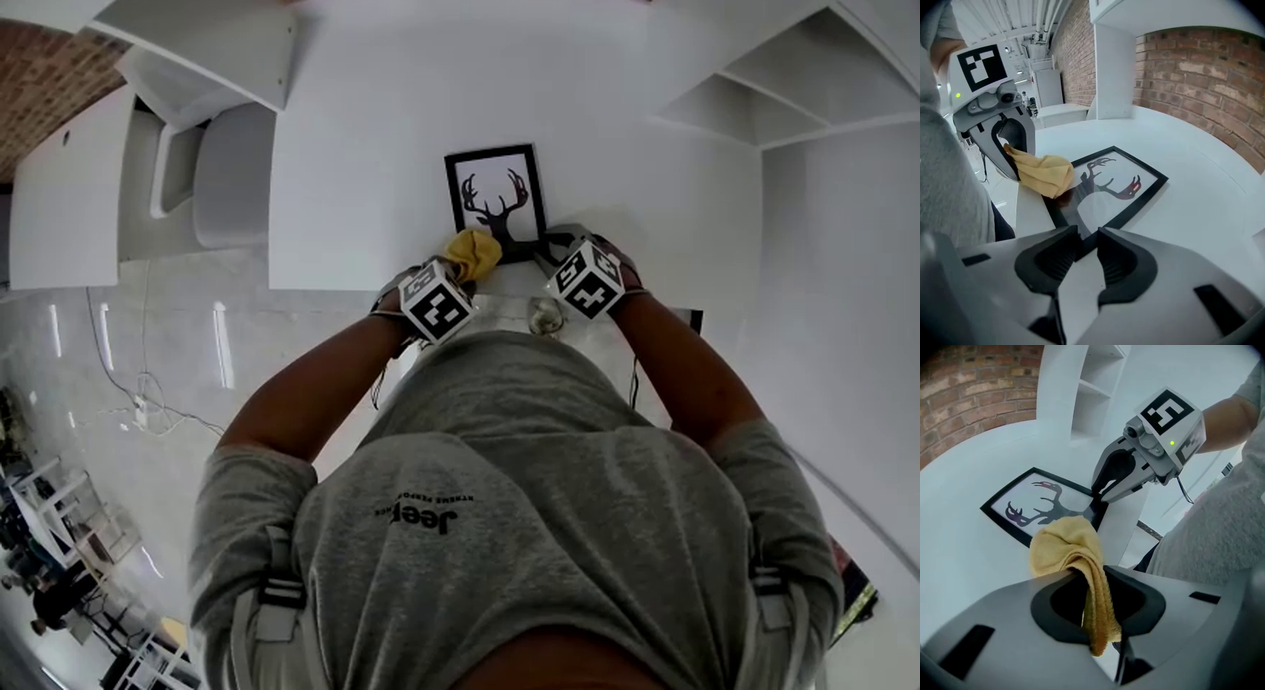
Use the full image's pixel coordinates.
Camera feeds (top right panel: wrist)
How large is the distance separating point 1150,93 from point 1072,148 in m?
0.589

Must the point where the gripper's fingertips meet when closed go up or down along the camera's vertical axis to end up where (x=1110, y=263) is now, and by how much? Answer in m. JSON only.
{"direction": "down", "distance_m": 0.026}

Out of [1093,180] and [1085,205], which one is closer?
[1085,205]

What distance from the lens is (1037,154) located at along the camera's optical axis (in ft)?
0.838

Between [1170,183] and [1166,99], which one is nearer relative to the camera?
[1170,183]

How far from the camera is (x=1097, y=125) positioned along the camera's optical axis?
17.19 inches

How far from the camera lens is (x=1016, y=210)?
13.2cm

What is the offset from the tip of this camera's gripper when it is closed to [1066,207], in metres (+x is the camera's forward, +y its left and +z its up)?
(0.033, 0.026, 0.006)

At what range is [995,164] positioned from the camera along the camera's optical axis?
0.351 ft

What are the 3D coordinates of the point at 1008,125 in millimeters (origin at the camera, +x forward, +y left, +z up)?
(128, 135, 77)

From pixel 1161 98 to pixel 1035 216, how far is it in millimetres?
715

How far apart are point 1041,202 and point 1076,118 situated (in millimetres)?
1076

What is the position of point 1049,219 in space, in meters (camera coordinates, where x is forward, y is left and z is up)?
(0.126, 0.060, -0.065)

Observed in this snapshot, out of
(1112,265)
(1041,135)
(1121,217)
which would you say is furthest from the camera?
(1041,135)

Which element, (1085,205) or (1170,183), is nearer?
(1085,205)

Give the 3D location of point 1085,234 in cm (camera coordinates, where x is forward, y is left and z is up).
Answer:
(11.0, 0.8, -7.5)

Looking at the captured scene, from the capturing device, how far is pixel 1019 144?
149 mm

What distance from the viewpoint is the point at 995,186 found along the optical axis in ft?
3.723

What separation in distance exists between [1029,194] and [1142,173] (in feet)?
0.698

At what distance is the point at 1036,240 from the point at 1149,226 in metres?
0.133

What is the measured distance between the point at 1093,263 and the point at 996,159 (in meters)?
0.177

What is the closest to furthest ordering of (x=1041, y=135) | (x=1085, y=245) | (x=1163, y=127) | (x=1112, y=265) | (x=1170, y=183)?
(x=1112, y=265) → (x=1085, y=245) → (x=1170, y=183) → (x=1041, y=135) → (x=1163, y=127)

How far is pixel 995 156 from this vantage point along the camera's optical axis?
0.345ft

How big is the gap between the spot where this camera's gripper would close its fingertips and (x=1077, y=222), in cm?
2.1

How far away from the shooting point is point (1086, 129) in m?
0.402

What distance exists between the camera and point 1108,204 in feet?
0.461

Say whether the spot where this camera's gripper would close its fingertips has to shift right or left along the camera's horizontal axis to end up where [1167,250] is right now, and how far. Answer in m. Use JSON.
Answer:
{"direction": "right", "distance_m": 0.062}
